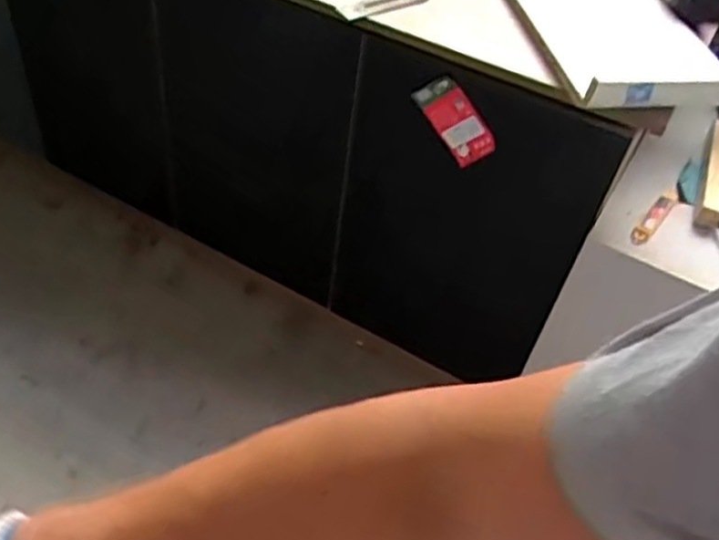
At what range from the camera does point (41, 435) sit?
133.3cm

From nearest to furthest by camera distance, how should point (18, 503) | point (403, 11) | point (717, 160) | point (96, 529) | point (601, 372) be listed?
point (601, 372) < point (96, 529) < point (403, 11) < point (717, 160) < point (18, 503)

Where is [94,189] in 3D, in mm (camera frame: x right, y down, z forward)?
(-619, -188, 1663)

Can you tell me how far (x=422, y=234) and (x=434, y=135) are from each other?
1.012 ft

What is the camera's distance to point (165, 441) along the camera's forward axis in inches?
55.11

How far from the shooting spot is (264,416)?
149.0 centimetres

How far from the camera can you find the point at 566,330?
1138mm

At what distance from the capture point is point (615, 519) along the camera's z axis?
10.31 inches

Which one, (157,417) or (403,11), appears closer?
(403,11)

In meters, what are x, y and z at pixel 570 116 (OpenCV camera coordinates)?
(0.262, -0.192, 0.928)

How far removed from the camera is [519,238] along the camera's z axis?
52.08 inches

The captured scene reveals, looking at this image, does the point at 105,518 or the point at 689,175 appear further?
the point at 689,175

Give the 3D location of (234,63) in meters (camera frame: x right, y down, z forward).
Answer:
(-0.220, -0.362, 1.269)

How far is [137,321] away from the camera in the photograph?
1.457m

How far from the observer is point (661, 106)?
0.867m

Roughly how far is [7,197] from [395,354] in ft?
3.080

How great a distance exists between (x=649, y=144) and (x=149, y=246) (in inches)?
42.07

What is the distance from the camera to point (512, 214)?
1.258m

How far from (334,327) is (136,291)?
414 mm

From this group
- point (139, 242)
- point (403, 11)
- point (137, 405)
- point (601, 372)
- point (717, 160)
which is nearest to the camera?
point (601, 372)

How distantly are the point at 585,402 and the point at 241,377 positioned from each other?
1260 mm

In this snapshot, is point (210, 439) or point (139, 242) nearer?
point (210, 439)

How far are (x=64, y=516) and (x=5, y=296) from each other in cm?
126.8
